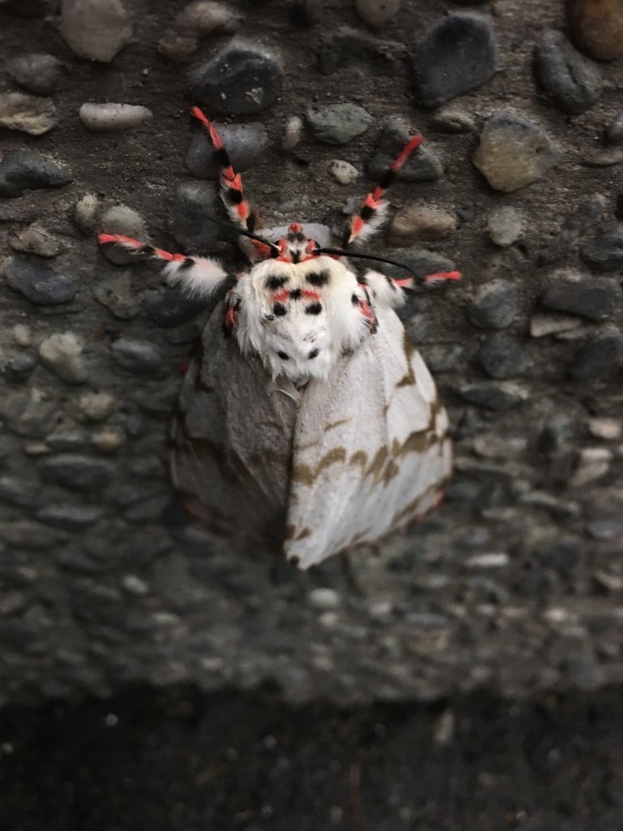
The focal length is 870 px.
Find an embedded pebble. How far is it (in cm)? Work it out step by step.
Location: (453, 58)
Endpoints: (419, 98), (486, 20)
Apparent size = √((486 − 419)² + (98 − 20)²) = 103 px
True size ≈ 1.2 cm
Distance = focal length × true size / apparent size = 870 × 1.2 / 103 = 10.1 cm
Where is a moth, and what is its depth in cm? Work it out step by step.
Location: (305, 389)
Endpoints: (195, 107), (335, 553)
Apparent size = √((335 − 195)² + (553 − 107)²) = 467 px
True size ≈ 6.5 cm
Distance = focal length × true size / apparent size = 870 × 6.5 / 467 = 12.1 cm
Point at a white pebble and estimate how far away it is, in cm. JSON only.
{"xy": [113, 116], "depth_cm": 10.6}
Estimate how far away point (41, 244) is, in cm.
11.6
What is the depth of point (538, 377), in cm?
13.3
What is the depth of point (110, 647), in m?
0.16
